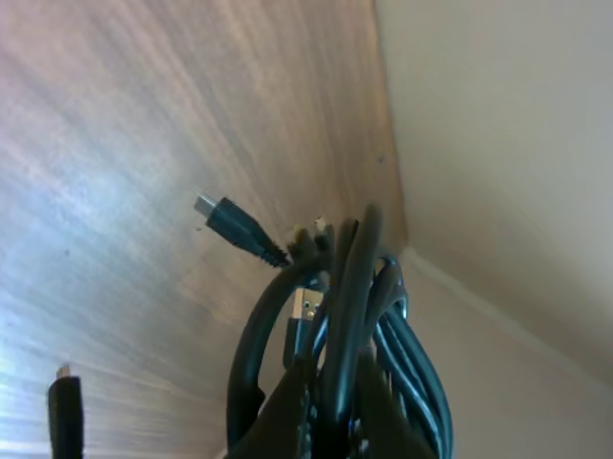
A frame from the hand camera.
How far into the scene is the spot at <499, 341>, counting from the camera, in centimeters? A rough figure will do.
Around 82 cm.
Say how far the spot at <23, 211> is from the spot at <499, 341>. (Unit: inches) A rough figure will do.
That's roughly 32 in.
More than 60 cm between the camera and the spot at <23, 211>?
no
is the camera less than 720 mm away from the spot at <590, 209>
yes
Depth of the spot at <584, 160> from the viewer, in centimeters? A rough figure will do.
Approximately 42 cm.
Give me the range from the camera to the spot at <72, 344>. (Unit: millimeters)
Somewhere near 444 mm.
